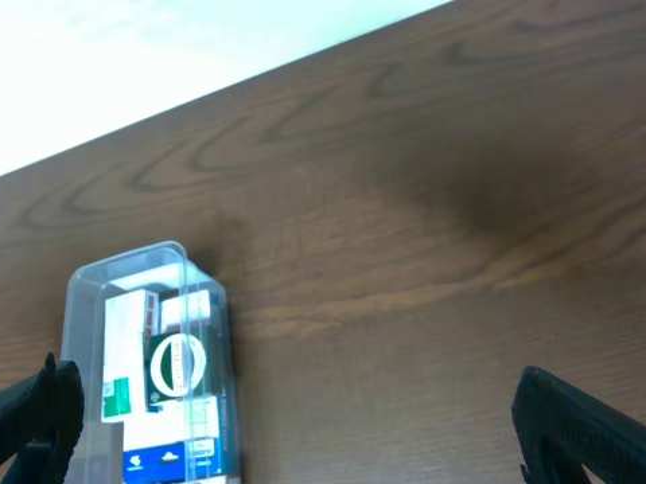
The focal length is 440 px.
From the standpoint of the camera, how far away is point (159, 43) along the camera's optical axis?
505mm

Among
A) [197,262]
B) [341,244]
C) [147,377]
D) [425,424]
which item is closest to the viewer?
[425,424]

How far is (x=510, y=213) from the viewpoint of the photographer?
1.363ft

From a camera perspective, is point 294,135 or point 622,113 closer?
point 622,113

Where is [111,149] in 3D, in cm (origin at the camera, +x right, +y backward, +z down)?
(-30.7, -61.2, -13.3)

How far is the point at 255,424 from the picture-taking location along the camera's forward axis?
0.412 m

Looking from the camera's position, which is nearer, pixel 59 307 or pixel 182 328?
pixel 182 328

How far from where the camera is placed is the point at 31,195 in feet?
2.062

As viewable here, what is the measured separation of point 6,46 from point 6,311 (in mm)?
336

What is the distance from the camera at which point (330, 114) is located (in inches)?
20.40

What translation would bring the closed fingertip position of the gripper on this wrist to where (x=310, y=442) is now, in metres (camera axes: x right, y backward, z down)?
(-0.006, -0.297, 0.146)

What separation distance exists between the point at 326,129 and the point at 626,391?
1.227 feet

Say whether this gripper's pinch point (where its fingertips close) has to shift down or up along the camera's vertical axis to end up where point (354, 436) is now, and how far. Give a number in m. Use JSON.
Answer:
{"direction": "down", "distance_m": 0.136}

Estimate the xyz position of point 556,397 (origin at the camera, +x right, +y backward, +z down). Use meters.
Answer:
(0.044, -0.084, 0.029)

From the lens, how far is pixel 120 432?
0.450 meters

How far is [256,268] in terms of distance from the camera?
0.473m

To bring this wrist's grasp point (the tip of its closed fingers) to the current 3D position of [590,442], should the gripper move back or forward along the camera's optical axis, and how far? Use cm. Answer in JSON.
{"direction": "back", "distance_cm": 2.0}

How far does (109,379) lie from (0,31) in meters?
0.397

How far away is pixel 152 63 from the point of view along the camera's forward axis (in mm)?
528

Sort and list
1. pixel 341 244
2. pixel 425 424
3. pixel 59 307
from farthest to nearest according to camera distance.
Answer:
pixel 59 307
pixel 341 244
pixel 425 424

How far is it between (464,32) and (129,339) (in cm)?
49.3

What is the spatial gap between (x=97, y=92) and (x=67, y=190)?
0.504 feet

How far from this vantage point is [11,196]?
64.1 cm

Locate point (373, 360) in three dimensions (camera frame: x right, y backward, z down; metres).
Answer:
(0.045, -0.403, 0.109)

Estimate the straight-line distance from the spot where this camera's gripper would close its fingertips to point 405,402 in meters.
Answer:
0.316

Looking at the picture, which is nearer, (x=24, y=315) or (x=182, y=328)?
(x=182, y=328)

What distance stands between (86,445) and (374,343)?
33.0 cm
